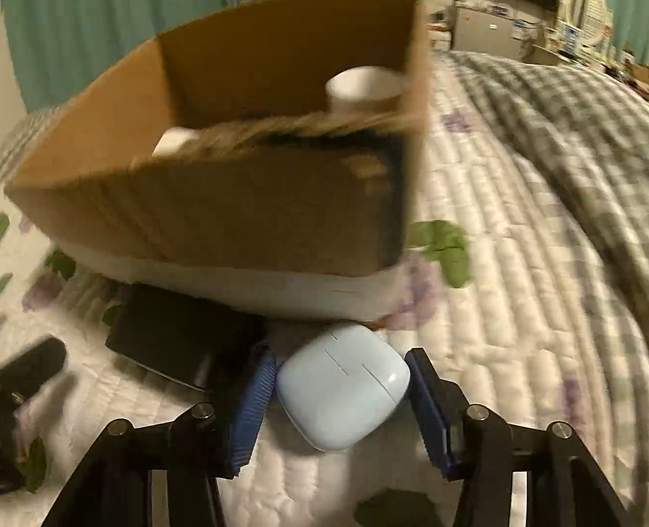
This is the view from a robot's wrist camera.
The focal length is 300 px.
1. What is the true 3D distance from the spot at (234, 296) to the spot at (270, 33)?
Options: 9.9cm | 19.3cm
19.3cm
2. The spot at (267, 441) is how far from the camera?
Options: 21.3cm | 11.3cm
11.3cm
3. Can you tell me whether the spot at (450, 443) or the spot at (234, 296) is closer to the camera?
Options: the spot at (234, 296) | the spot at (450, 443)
the spot at (450, 443)
